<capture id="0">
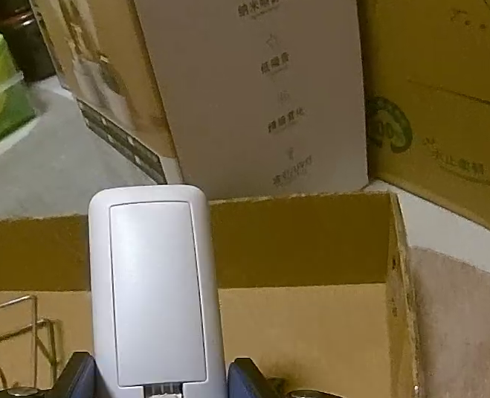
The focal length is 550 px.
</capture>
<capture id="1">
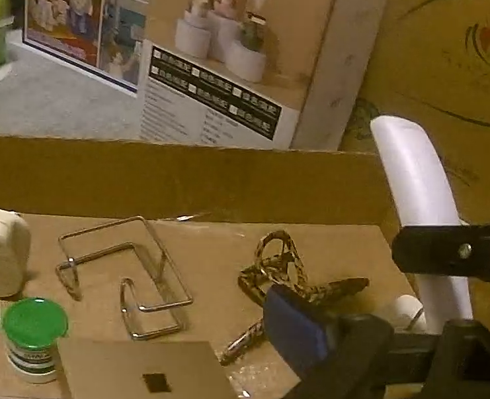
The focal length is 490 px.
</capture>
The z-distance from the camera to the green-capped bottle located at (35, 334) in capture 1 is 7.9 in.
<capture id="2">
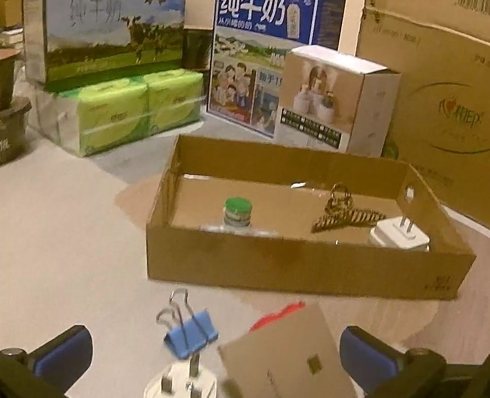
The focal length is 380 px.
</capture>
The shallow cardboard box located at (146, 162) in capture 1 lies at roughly 11.5 in from the camera.
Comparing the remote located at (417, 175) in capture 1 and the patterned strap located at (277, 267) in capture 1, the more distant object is the patterned strap.
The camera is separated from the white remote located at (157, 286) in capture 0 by 5.6 in.
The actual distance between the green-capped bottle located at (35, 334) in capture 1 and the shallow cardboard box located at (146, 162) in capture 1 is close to 5.0 in.
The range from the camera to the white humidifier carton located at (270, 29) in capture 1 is 11.1 in.
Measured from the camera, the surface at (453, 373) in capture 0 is 9.8 in away.
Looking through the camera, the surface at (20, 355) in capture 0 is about 11.5 in away.
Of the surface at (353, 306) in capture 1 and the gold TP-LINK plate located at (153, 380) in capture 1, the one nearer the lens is the gold TP-LINK plate located at (153, 380) in capture 1.
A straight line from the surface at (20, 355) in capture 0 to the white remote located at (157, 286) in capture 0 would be 7.7 in long.
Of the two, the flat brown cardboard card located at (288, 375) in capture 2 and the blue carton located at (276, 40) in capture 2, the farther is the blue carton.
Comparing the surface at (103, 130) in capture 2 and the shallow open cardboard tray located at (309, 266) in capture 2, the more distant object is the surface at (103, 130) in capture 2.
